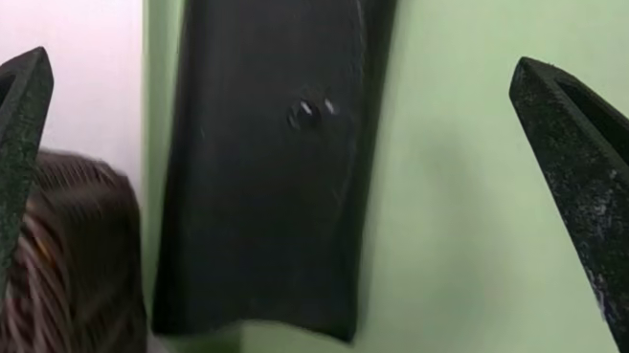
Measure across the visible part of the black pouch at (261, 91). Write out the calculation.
Physical size ~ 6.4 cm
Endpoints: (178, 79), (378, 109)
Size in pixels = sqrt((378 - 178)**2 + (109 - 79)**2) = 202 px
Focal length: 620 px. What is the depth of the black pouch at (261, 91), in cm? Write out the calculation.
Distance = focal length * physical size / size in pixels = 620 * 6.4 / 202 = 19.6 cm
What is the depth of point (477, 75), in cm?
19.5
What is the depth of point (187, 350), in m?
0.259
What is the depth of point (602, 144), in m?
0.093
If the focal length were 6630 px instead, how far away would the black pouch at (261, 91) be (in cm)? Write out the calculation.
Distance = focal length * physical size / size in pixels = 6630 * 6.4 / 202 = 210.1 cm
